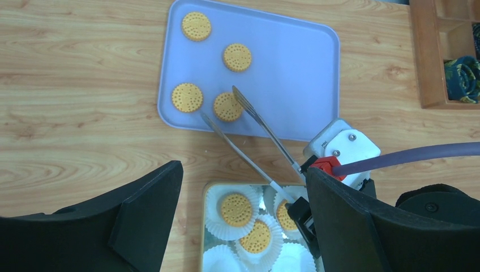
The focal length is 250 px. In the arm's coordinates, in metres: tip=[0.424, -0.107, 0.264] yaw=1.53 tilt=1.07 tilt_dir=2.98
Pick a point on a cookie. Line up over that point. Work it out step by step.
Cookie: pixel (195, 22)
Where the gripper would land: (211, 176)
Gap right in the image ≈ -0.040 m
Gap up in the image ≈ 0.250 m
Image right, in the arm's axes = (cos(yaw), sin(yaw)) = (cos(1.53), sin(1.53)) = (0.041, 0.999)
Image up, in the arm's axes = (-sin(yaw), cos(yaw)) = (-0.999, 0.041)
Move = gap right × image right + gap up × image up = -0.040 × (0.041, 0.999) + 0.250 × (-0.999, 0.041) = (-0.251, -0.030) m
New position = tip + move = (0.424, -0.107) + (-0.251, -0.030) = (0.173, -0.137) m
Distance to move = √((-0.251)² + (-0.030)²) = 0.253 m
Lined up to begin with (within 0.02 m)? 0.253 ≥ 0.02, so no
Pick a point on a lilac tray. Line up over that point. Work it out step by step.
Lilac tray: pixel (288, 82)
Where the gripper would land: (211, 176)
Gap right in the image ≈ 0.127 m
Gap up in the image ≈ 0.168 m
Image right, in the arm's axes = (cos(yaw), sin(yaw)) = (cos(1.53), sin(1.53)) = (0.041, 0.999)
Image up, in the arm's axes = (-sin(yaw), cos(yaw)) = (-0.999, 0.041)
Move = gap right × image right + gap up × image up = 0.127 × (0.041, 0.999) + 0.168 × (-0.999, 0.041) = (-0.163, 0.134) m
New position = tip + move = (0.424, -0.107) + (-0.163, 0.134) = (0.261, 0.027) m
Distance to move = √((-0.163)² + 0.134²) = 0.211 m
Lined up to begin with (within 0.02 m)? 0.211 ≥ 0.02, so no
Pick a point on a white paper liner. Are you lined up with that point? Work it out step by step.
White paper liner: pixel (227, 232)
Where the gripper would land: (211, 176)
Gap right in the image ≈ 0.023 m
Gap up in the image ≈ -0.080 m
Image right, in the arm's axes = (cos(yaw), sin(yaw)) = (cos(1.53), sin(1.53)) = (0.041, 0.999)
Image up, in the arm's axes = (-sin(yaw), cos(yaw)) = (-0.999, 0.041)
Move = gap right × image right + gap up × image up = 0.023 × (0.041, 0.999) + (-0.080) × (-0.999, 0.041) = (0.081, 0.020) m
New position = tip + move = (0.424, -0.107) + (0.081, 0.020) = (0.505, -0.087) m
Distance to move = √(0.081² + 0.020²) = 0.083 m
Lined up (within 0.02 m)? 0.083 ≥ 0.02, so no
